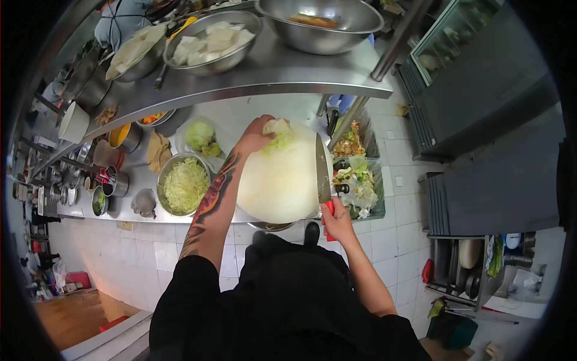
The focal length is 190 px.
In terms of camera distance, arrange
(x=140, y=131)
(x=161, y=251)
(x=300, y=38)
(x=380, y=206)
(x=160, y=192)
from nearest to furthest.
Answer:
(x=300, y=38) < (x=160, y=192) < (x=140, y=131) < (x=380, y=206) < (x=161, y=251)

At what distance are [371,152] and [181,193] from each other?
102.3 cm

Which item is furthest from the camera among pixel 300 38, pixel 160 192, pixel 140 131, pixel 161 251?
pixel 161 251

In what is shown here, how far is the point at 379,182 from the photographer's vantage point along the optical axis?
38.37 inches

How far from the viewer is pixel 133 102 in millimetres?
316

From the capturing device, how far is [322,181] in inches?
22.17

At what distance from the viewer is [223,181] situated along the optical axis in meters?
0.439

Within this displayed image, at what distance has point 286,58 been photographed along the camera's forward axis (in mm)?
346

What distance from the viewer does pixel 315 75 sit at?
0.351m

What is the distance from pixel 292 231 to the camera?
1467 mm

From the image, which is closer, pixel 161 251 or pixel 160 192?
pixel 160 192

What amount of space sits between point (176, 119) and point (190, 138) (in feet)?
0.833

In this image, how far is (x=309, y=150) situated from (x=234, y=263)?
117.3cm

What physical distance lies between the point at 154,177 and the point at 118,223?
1136 mm

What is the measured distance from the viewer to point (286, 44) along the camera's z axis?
27.7cm

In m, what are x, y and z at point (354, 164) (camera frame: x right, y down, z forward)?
(0.358, -0.115, 0.974)

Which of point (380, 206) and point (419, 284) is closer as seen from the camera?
point (380, 206)

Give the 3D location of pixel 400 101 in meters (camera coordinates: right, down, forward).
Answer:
(1.238, -0.939, 1.651)

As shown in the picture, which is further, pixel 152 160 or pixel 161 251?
pixel 161 251

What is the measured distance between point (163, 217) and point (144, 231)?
1.009 metres

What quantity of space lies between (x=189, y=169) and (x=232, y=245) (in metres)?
0.901

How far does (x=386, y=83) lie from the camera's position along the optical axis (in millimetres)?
284

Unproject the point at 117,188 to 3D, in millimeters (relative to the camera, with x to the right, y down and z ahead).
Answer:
(-894, 16, 654)
